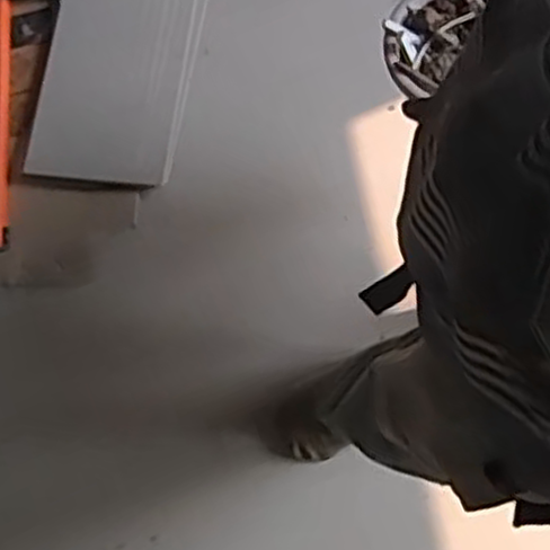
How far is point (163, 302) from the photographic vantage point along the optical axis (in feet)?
4.660

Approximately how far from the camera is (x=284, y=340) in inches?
55.21

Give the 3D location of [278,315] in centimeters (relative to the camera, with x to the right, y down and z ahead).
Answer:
(0.9, 6.4, 141.5)

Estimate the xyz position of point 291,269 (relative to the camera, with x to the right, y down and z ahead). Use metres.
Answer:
(0.030, -0.011, 1.433)

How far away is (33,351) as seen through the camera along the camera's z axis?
1370 mm

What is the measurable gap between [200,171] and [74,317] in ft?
1.042

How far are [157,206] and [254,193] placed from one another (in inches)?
6.58

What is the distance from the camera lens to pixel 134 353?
4.587 feet

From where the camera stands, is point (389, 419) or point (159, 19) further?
point (159, 19)

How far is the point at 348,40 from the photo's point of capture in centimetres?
148.3

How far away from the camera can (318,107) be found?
146.7 centimetres

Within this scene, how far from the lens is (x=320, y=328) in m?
1.402

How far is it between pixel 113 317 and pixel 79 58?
462 millimetres

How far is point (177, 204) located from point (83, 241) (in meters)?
0.166

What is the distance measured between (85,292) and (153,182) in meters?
0.217

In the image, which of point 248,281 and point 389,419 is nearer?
point 389,419

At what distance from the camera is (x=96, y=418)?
1.356m

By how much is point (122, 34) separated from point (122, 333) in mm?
531

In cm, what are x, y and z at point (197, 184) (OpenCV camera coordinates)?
(-13.2, -16.0, 144.6)

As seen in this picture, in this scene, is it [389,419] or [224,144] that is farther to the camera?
[224,144]

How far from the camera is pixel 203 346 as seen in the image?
1.404 m
